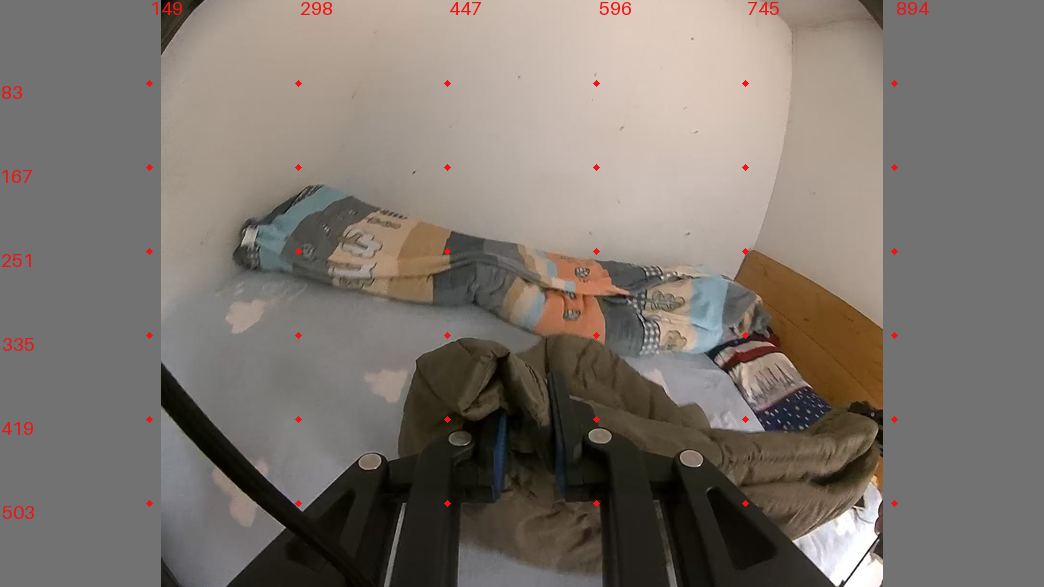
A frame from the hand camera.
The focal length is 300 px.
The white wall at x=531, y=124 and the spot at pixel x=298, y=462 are 115.3 cm apart.
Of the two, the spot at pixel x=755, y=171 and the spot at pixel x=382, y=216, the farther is the spot at pixel x=755, y=171.
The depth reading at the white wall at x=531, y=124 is 97.8 cm.
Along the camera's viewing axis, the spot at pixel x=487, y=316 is 74.3 cm out.
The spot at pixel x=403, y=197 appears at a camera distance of 105.7 cm.
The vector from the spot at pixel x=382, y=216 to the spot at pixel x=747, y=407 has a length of 125.5 cm.
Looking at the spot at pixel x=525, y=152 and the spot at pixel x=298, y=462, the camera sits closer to the spot at pixel x=298, y=462.
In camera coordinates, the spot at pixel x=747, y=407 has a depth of 63.3 cm.
